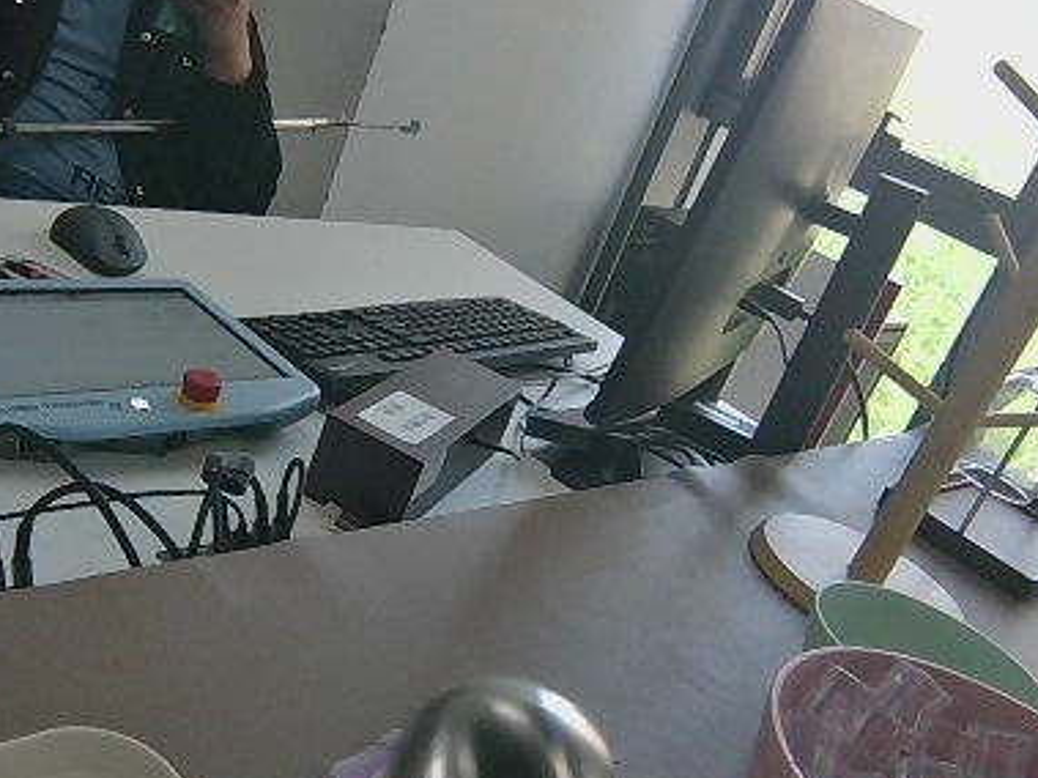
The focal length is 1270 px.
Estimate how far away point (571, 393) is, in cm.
130.0
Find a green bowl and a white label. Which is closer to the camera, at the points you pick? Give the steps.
Green bowl: at (861, 615), depth ≈ 71.7 cm
White label: at (398, 415), depth ≈ 94.3 cm
Compare the depths: 71.7 < 94.3
Closer: green bowl
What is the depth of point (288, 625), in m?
0.593
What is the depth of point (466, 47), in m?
2.407
